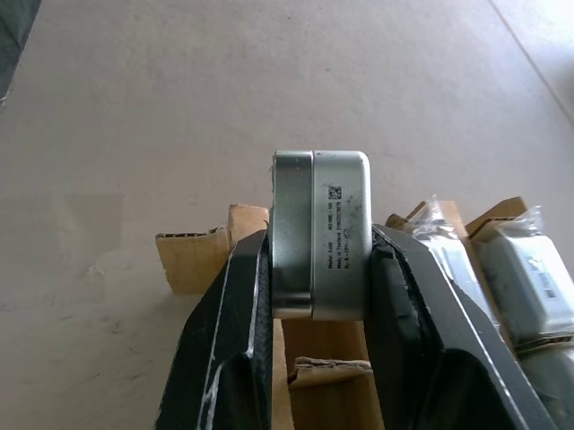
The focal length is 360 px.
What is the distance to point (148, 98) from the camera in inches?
7.32

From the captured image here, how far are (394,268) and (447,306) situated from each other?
1.4 cm

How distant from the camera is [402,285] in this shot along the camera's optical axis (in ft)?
0.222

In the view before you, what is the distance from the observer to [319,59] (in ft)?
0.814

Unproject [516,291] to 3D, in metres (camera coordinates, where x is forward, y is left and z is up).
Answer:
(0.136, -0.090, -0.030)

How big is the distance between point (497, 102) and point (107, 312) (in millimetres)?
291

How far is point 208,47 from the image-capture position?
8.63 inches

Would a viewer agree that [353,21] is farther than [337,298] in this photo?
Yes

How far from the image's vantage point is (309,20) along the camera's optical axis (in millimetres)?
268

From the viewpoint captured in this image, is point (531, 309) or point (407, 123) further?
point (407, 123)

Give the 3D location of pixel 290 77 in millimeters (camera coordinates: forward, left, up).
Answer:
(230, -5, 89)

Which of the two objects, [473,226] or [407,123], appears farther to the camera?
[407,123]

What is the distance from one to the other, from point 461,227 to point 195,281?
0.114 metres

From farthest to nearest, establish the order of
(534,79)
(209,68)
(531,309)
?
1. (534,79)
2. (209,68)
3. (531,309)

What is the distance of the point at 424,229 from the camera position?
0.457 ft

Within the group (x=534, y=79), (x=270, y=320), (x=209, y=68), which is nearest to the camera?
(x=270, y=320)

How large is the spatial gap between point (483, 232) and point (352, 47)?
0.176 metres

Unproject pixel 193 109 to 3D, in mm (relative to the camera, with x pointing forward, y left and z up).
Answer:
(191, 48, 57)

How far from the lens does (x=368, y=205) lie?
84 millimetres

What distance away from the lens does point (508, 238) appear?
145mm

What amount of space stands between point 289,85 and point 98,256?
0.151 meters

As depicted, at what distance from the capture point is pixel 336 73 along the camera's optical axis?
0.803 feet
